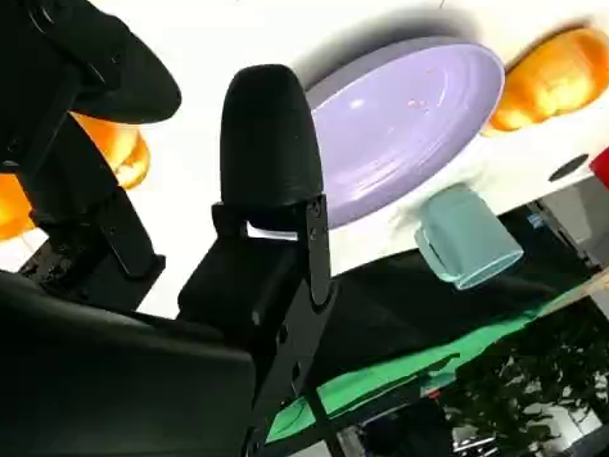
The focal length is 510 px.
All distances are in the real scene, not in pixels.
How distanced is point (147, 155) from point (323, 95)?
0.10 meters

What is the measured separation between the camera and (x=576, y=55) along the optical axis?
0.36 metres

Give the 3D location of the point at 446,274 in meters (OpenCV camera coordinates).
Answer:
(0.145, 0.047, 0.529)

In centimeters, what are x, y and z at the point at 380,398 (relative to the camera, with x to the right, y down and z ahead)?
(21.1, 47.5, 141.3)

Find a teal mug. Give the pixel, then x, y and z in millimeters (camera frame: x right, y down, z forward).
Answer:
(464,239), at (163, 11, 531)

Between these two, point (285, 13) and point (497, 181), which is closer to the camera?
point (285, 13)

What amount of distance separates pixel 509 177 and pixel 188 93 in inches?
19.02

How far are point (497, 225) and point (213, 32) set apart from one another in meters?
0.41

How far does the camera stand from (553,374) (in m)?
4.15

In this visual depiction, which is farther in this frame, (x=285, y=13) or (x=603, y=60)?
(x=603, y=60)

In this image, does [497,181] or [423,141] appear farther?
[497,181]

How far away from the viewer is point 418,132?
0.39 metres

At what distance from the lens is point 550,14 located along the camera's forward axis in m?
0.35

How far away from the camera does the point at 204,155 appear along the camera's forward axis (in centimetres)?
30.5

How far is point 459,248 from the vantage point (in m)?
0.53

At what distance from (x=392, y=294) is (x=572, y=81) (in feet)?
2.41

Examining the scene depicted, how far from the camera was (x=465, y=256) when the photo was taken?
0.53 m

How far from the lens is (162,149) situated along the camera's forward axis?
0.918 ft

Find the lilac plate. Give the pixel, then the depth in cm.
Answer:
(406, 117), 36.8 cm
